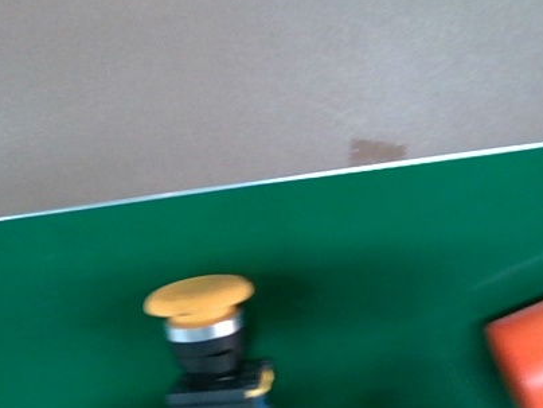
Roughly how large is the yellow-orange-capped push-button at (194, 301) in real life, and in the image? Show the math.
Real span: about 4.1 cm
Endpoints: (144, 309), (252, 294)
Apparent span = sqrt((252 - 144)^2 + (309 - 294)^2) = 109 px
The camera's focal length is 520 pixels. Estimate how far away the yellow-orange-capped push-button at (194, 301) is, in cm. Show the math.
Depth = focal length * real span / apparent span = 520 * 4.1 / 109 = 19.6 cm
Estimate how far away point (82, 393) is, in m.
0.220
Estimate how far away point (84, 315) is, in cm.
21.5
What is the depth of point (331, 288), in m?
0.210
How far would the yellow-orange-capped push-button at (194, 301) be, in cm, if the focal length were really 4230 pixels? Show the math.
Depth = focal length * real span / apparent span = 4230 * 4.1 / 109 = 159.1 cm
